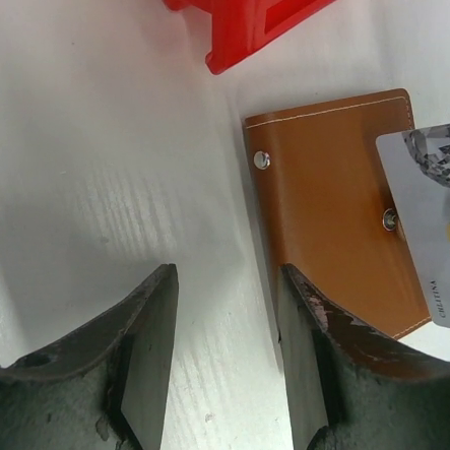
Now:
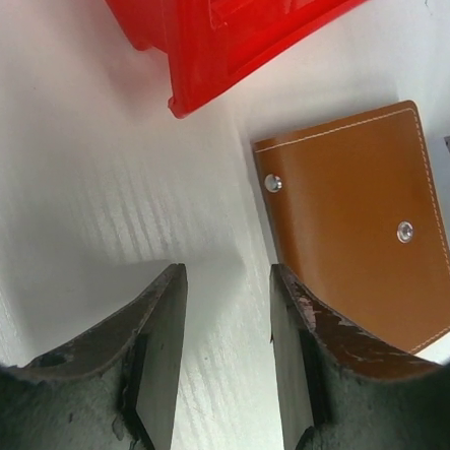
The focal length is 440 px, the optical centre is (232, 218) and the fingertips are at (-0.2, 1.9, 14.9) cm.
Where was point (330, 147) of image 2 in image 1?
[320, 129]
